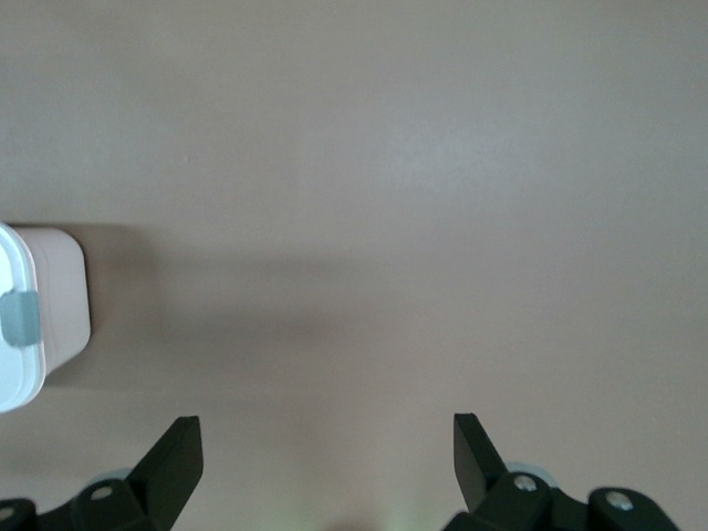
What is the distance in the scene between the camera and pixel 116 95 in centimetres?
59.4

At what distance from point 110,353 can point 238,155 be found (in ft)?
1.202

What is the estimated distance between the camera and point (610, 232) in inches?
23.56

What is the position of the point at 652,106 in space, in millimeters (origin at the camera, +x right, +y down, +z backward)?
(396, -215, -568)

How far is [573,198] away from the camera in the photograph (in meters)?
0.593

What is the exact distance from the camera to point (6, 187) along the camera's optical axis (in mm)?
620

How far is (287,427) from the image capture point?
0.667 m

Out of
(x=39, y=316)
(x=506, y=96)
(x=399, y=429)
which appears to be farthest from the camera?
(x=399, y=429)

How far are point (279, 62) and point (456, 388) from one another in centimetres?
53.2

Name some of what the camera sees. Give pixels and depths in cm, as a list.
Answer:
- box (39,315): 50.6 cm

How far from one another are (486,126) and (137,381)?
0.642 metres

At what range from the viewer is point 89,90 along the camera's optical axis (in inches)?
23.37

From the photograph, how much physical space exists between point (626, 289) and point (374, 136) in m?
0.421

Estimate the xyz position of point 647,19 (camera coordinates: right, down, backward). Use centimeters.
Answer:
(37.8, -32.2, -55.1)

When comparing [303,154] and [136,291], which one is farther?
[136,291]

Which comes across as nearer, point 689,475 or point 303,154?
point 303,154

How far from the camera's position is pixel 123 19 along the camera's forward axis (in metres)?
0.576

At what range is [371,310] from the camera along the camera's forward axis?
24.84 inches
